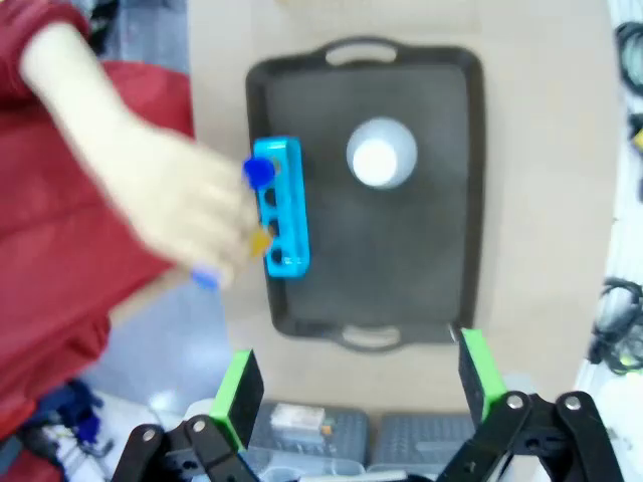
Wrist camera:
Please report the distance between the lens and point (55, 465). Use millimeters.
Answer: 1763 millimeters.
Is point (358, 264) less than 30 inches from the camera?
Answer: Yes.
